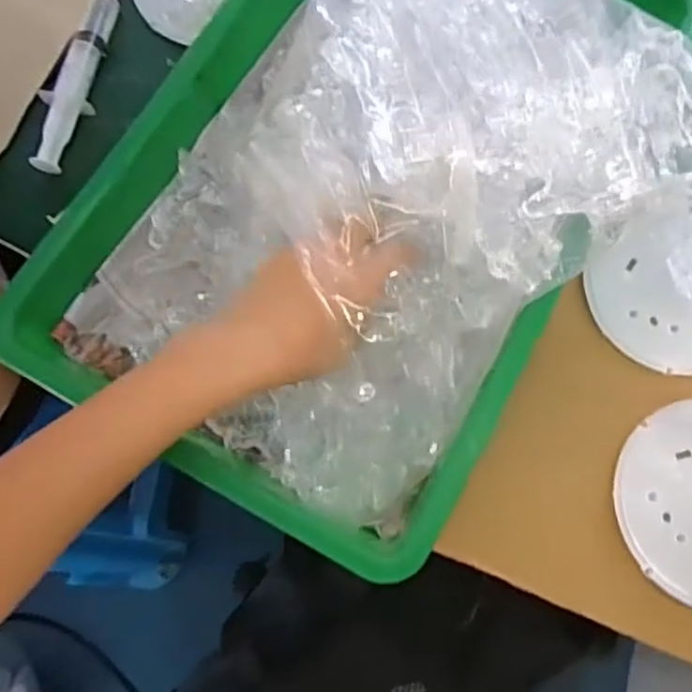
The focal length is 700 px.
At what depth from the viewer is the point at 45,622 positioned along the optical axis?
41.94 inches

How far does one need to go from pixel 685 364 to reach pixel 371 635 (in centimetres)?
30.0

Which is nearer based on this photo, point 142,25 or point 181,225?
point 181,225

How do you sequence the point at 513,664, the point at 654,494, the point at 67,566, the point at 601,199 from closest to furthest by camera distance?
the point at 601,199 → the point at 654,494 → the point at 513,664 → the point at 67,566

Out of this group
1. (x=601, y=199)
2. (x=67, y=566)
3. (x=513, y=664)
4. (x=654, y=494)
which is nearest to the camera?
(x=601, y=199)

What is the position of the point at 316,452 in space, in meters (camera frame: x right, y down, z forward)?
(-0.016, 0.062, 0.410)

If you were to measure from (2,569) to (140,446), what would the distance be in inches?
3.04

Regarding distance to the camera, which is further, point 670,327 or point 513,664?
point 513,664

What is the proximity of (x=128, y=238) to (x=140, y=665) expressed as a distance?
36.55 inches

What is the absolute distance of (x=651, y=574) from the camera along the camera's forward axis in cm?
41.7

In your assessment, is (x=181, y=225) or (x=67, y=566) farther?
(x=67, y=566)

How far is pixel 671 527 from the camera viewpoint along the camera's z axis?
16.59 inches

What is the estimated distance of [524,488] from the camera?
1.574ft

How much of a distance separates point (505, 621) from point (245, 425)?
259 millimetres

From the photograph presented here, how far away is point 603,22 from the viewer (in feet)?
1.19

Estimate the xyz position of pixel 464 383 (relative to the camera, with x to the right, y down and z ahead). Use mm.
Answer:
(72, 23, 415)

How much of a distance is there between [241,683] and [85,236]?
32.9 centimetres

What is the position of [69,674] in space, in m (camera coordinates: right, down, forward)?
(-0.404, 0.486, 1.086)

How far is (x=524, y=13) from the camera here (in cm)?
36.9

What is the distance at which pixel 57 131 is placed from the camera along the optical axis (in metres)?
0.51

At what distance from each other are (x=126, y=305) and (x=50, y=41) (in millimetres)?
266

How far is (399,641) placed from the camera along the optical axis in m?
0.53

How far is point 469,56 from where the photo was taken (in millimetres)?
372
